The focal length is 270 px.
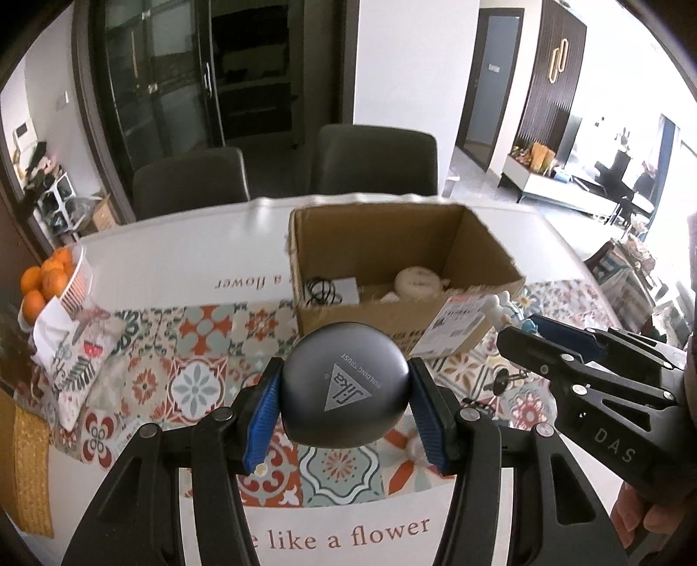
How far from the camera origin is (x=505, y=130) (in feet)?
6.57

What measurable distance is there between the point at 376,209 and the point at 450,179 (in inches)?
70.53

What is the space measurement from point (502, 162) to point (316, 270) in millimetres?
2855

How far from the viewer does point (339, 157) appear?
70.1 cm

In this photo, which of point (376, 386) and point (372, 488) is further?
point (372, 488)

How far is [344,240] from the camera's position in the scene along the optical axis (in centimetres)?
34.8

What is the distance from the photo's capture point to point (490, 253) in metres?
0.30

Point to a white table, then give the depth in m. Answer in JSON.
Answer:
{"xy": [183, 257], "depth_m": 0.469}

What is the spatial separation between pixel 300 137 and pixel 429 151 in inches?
41.67

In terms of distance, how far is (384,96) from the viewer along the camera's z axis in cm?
106.3

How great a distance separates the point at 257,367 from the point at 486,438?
1.068ft

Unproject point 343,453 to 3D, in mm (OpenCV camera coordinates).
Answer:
(-3, 185, 276)

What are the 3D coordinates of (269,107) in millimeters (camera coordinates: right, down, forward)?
(-901, -2232, 2507)

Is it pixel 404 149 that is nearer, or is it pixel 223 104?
pixel 404 149

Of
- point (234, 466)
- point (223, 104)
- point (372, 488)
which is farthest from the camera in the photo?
point (223, 104)

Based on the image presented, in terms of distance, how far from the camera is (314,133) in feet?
4.56

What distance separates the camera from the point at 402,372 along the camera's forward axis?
0.11m

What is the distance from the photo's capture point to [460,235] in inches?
14.12
